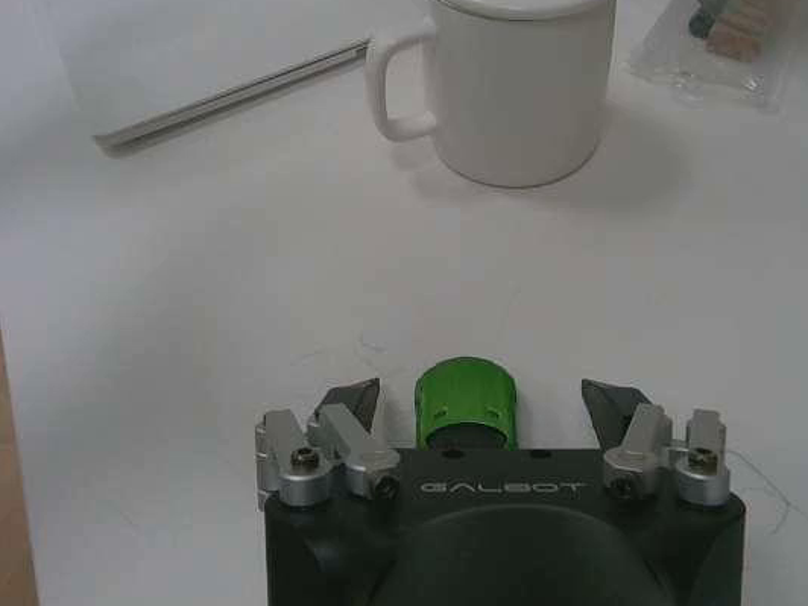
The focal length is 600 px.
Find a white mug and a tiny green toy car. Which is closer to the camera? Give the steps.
White mug: pixel (521, 44), depth ≈ 23.9 cm
Tiny green toy car: pixel (463, 407), depth ≈ 20.8 cm
Comparison: 20.8 < 23.9
Closer to the camera: tiny green toy car
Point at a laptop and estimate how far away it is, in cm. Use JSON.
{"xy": [204, 15], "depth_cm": 39.1}
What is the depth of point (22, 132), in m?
0.342
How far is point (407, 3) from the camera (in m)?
0.393
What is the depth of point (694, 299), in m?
0.255
